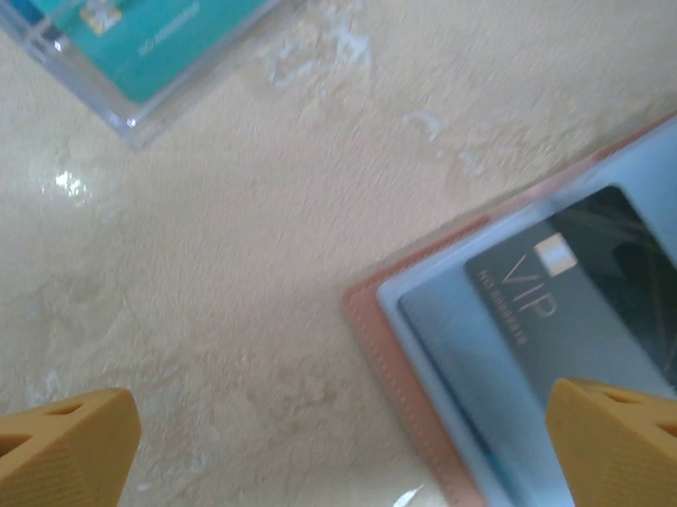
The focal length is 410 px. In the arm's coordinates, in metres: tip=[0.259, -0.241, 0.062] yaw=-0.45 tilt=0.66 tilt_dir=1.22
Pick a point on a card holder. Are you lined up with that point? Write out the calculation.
Card holder: pixel (370, 322)
Where the gripper would land if it went straight down: (347, 379)
Gap right in the picture ≈ 0.008 m
Gap up in the picture ≈ 0.020 m
Picture right, in the arm's axes = (cos(yaw), sin(yaw)) = (cos(-0.45), sin(-0.45)) = (0.900, -0.435)
Picture up, in the arm's axes = (-sin(yaw), cos(yaw)) = (0.435, 0.900)
Move = gap right × picture right + gap up × picture up = 0.008 × (0.900, -0.435) + 0.020 × (0.435, 0.900) = (0.016, 0.015) m
New position = tip + move = (0.259, -0.241) + (0.016, 0.015) = (0.275, -0.226) m
Distance to move = √(0.016² + 0.015²) = 0.022 m
Lined up (within 0.02 m)? 0.022 ≥ 0.02, so no
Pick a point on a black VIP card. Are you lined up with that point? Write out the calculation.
Black VIP card: pixel (577, 301)
Where the gripper would land if it went straight down: (347, 379)
Gap right in the picture ≈ 0.073 m
Gap up in the picture ≈ 0.025 m
Picture right, in the arm's axes = (cos(yaw), sin(yaw)) = (cos(-0.45), sin(-0.45)) = (0.900, -0.435)
Picture up, in the arm's axes = (-sin(yaw), cos(yaw)) = (0.435, 0.900)
Move = gap right × picture right + gap up × picture up = 0.073 × (0.900, -0.435) + 0.025 × (0.435, 0.900) = (0.077, -0.009) m
New position = tip + move = (0.259, -0.241) + (0.077, -0.009) = (0.336, -0.250) m
Distance to move = √(0.077² + (-0.009)²) = 0.078 m
Lined up (within 0.02 m)? 0.078 ≥ 0.02, so no
